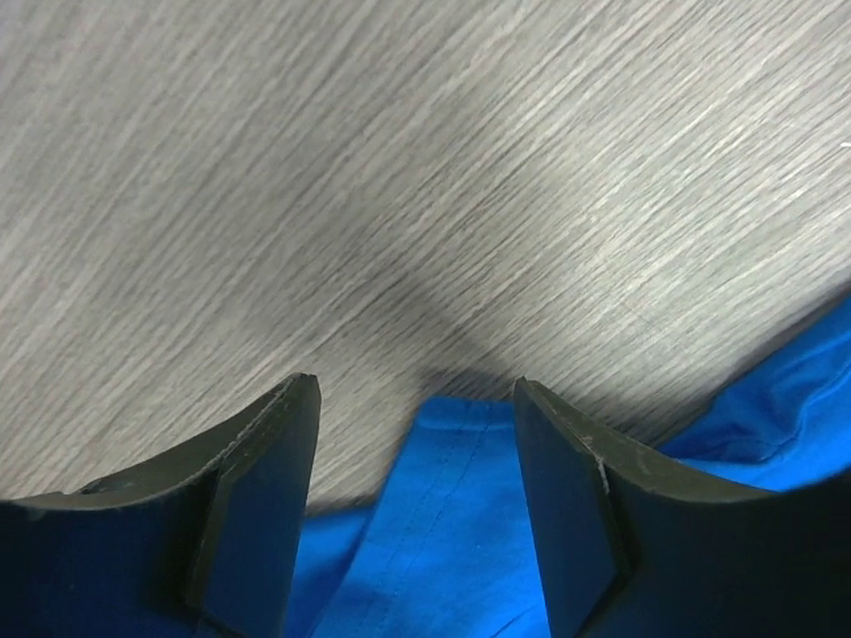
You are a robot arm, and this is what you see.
The separation between the fingertips and the blue cloth at (775, 431) measures 10.4 centimetres.
